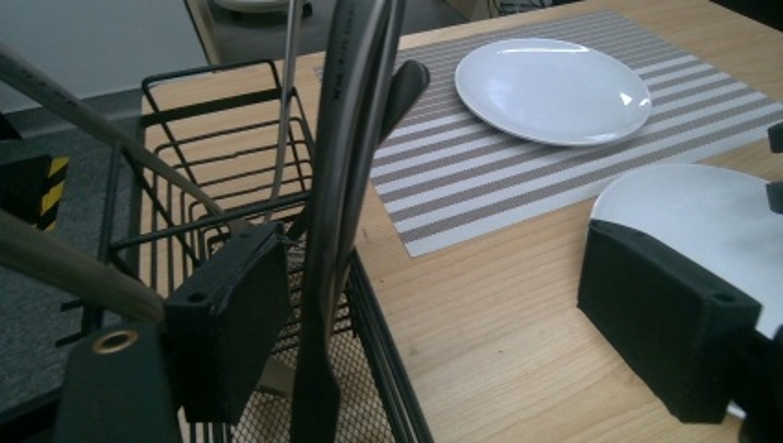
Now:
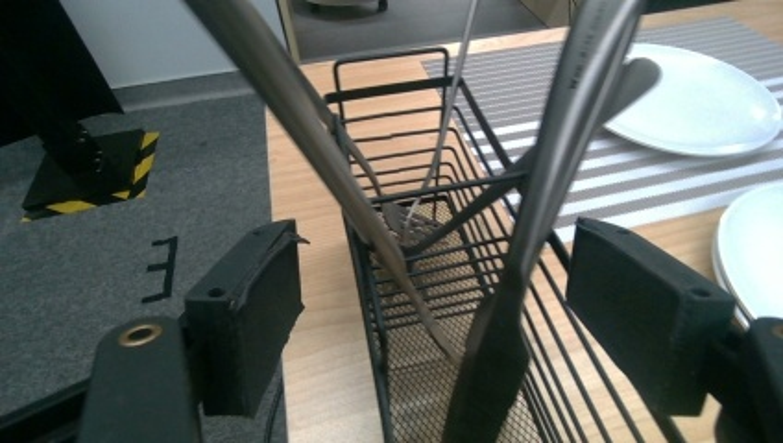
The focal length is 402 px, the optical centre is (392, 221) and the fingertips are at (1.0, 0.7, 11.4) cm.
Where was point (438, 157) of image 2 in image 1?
[278, 176]
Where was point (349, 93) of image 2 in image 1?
[173, 112]
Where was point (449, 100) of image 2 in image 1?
[282, 113]
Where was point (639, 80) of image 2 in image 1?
[411, 83]
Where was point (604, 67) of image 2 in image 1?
[371, 73]
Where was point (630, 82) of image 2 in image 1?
[404, 86]
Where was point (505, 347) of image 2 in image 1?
[317, 387]
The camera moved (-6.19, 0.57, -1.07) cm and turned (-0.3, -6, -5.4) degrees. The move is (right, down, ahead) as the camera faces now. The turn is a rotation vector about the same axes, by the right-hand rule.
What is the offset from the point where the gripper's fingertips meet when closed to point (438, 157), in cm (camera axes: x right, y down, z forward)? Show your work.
Match in image 1: (278, 176)
Lens distortion: small
Corrected for the turn = (278, 176) rotated by (0.3, 6, 5.4) degrees = (327, 167)
Disparity in x = 327 - 438 = -111 px
Pixels from centre = 327 - 392 = -65 px
Depth = (focal length × move right - pixels from centre × move ahead) / disparity = (402 × (-6.19) - (-65) × (-1.07)) / (-111) = (-2488.38 - 69.55) / (-111) = -2557.93 / (-111) = 23.0 cm
Right of the camera = (x - centre x) × depth / focal length = (438 - 392) × 23.0 / 402 = 2.6 cm
Down from the camera = (y - centre y) × depth / focal length = (157 - 221) × 23.0 / 402 = -3.7 cm
From the fingertips = (right, down, depth) - fingertips = (2.6, -3.7, 23.0) - (1.0, 0.7, 11.4) = (1.6, -4.4, 11.6) cm
Between the fingers? no
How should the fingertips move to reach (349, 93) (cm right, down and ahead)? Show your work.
Match in image 1: (173, 112)
Lens distortion: small
Corrected for the turn = (173, 112) rotated by (0.3, 6, 5.4) degrees = (235, 98)
Disparity in x = 235 - 349 = -114 px
Pixels from centre = 235 - 392 = -157 px
Depth = (focal length × move right - pixels from centre × move ahead) / disparity = (402 × (-6.19) - (-157) × (-1.07)) / (-114) = (-2488.38 - 167.99) / (-114) = -2656.37 / (-114) = 23.3 cm
Right of the camera = (x - centre x) × depth / focal length = (349 - 392) × 23.3 / 402 = -2.5 cm
Down from the camera = (y - centre y) × depth / focal length = (93 - 221) × 23.3 / 402 = -7.4 cm
From the fingertips = (right, down, depth) - fingertips = (-2.5, -7.4, 23.3) - (1.0, 0.7, 11.4) = (-3.5, -8.1, 11.9) cm
Between the fingers? no
